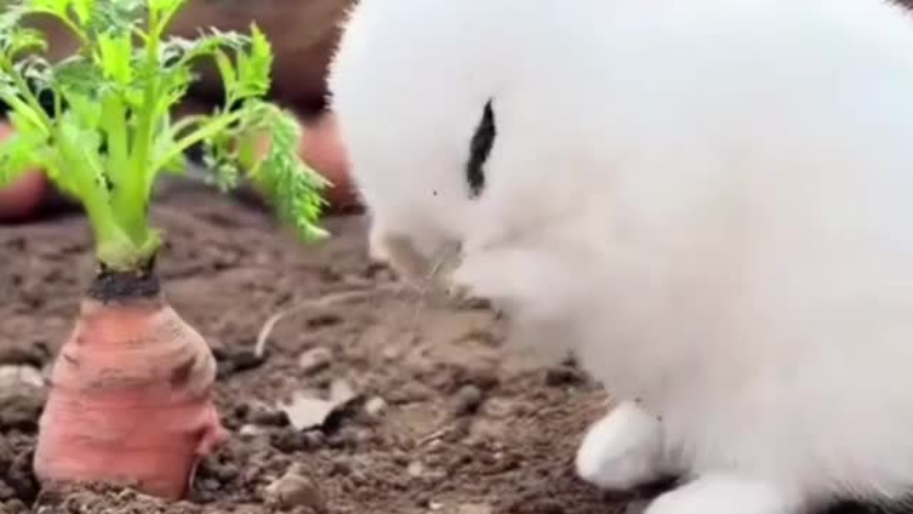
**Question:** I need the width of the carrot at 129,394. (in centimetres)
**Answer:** approx. 4.1cm

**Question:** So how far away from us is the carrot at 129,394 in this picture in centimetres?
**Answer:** approx. 63.9cm

